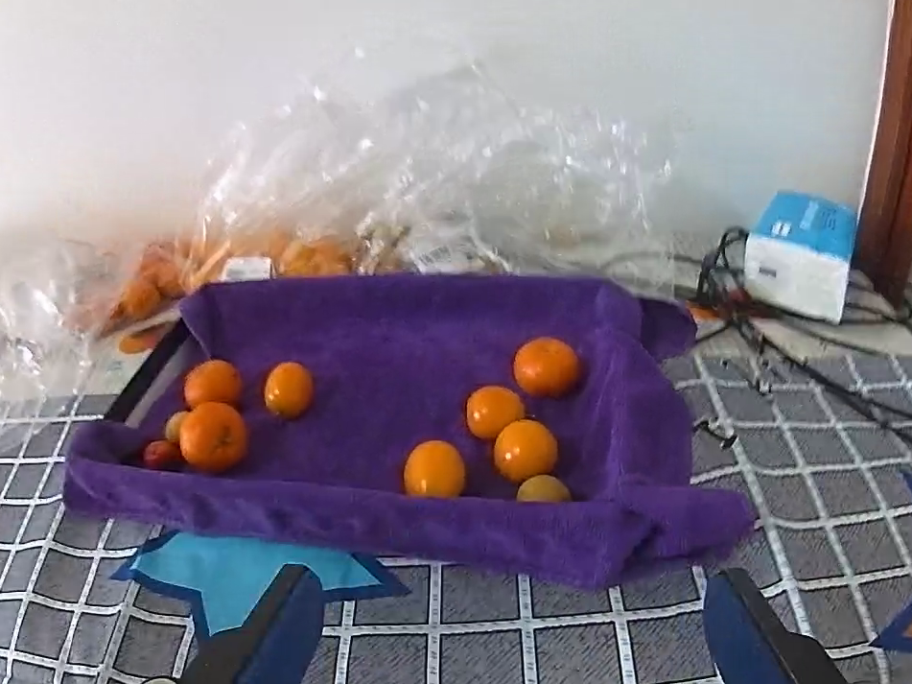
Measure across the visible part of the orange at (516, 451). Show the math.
Actual size ≈ 3.4 cm
Opposite edges: (493, 459), (556, 439)
Size in the image = √((556 − 493)² + (459 − 439)²) = 66 px
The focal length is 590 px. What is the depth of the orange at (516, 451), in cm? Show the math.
Depth = focal length × actual size ÷ size in the image = 590 × 3.4 ÷ 66 = 30.4 cm
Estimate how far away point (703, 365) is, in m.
0.385
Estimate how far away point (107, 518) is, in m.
0.304
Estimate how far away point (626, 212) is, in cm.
47.6
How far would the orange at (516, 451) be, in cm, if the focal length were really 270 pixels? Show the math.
Depth = focal length × actual size ÷ size in the image = 270 × 3.4 ÷ 66 = 13.9 cm
